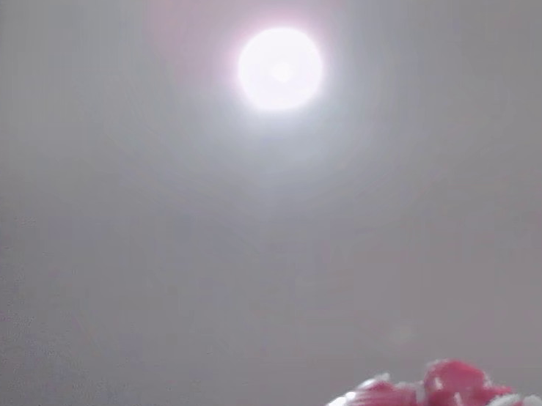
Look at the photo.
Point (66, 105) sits 43.0in from the camera.
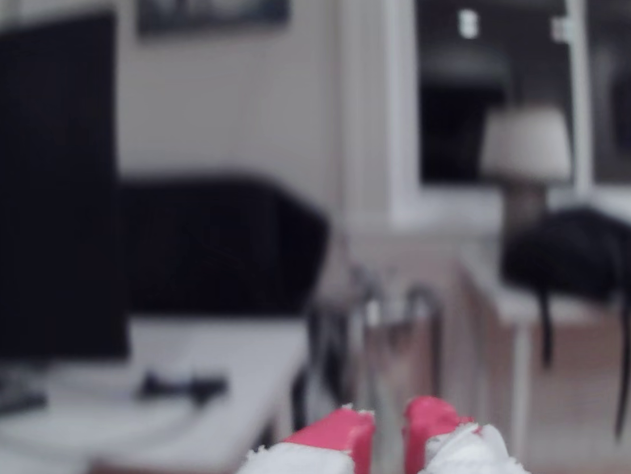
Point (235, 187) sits 40.7in from the camera.
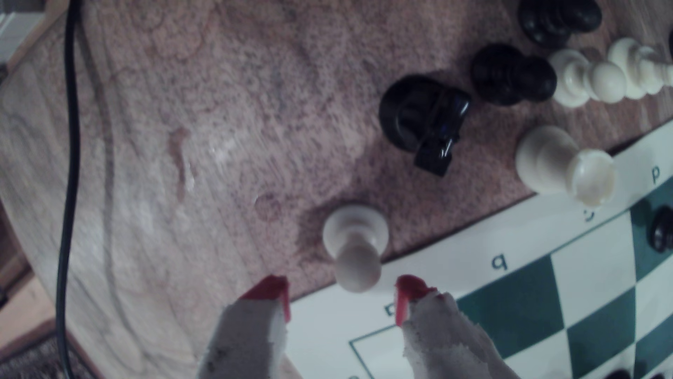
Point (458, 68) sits 4.5in from the camera.
